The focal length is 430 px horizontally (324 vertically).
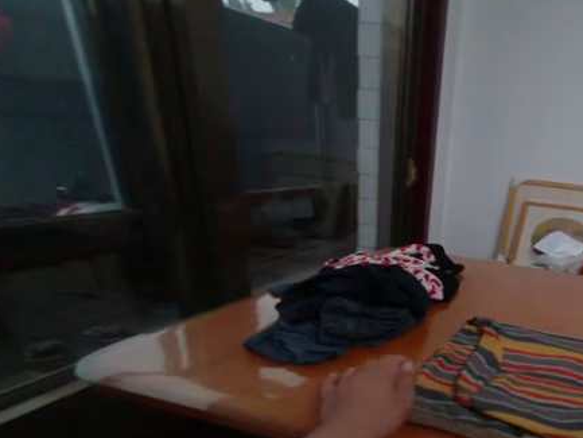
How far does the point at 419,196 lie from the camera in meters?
1.75

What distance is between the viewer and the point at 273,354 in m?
0.62

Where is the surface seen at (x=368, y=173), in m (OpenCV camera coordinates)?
(0.284, -0.255, 1.867)

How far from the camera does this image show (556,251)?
4.692ft

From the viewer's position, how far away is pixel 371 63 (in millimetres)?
1683

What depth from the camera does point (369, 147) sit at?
1798 millimetres

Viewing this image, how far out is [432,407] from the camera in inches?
17.52

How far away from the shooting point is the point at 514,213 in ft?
5.56

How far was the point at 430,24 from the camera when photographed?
149.1cm

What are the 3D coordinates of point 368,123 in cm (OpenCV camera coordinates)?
(27.3, -48.6, 177.4)

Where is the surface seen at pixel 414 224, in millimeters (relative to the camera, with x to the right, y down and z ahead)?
(452, 10, 1784)

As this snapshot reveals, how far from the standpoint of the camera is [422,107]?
159.8cm
